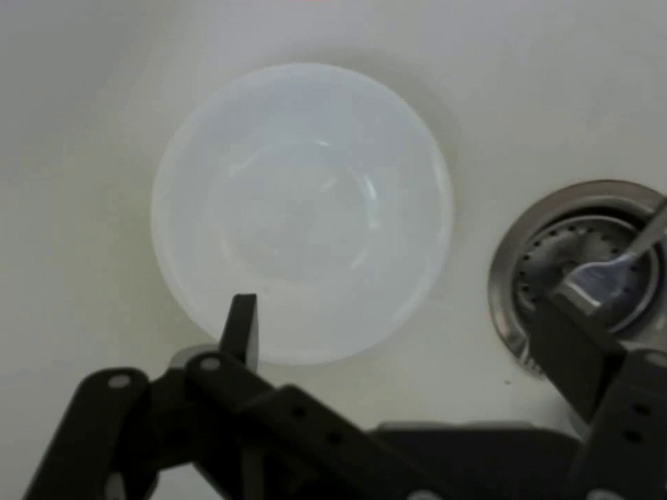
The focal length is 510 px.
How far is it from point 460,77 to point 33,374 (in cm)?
27.9

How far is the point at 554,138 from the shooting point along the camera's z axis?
0.876ft

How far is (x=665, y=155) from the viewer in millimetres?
271

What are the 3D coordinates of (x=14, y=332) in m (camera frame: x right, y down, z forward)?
(-0.176, 0.046, 0.270)

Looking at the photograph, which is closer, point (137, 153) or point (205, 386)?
point (205, 386)

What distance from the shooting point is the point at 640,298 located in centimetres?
28.8

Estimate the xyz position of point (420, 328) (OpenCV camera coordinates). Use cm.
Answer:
(4.7, 4.3, 27.8)

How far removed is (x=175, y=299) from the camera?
0.27 meters

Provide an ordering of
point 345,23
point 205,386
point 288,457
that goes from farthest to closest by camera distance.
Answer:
1. point 345,23
2. point 205,386
3. point 288,457

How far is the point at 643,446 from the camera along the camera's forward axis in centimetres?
8.5

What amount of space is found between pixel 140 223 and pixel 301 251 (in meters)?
0.09

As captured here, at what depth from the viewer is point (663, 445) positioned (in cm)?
8.6

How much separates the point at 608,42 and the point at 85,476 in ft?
0.94

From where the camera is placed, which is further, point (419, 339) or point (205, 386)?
point (419, 339)

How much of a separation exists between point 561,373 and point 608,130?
6.72 inches

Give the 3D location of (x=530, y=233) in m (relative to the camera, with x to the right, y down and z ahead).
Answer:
(0.103, -0.009, 0.276)

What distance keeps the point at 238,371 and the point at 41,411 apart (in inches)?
9.03

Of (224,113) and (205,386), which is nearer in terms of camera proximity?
(205,386)

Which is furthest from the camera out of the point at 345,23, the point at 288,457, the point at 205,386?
the point at 345,23

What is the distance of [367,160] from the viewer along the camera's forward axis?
0.867ft

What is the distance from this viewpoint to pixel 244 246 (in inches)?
10.53

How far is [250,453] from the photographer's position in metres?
0.09

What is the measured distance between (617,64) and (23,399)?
1.180 feet
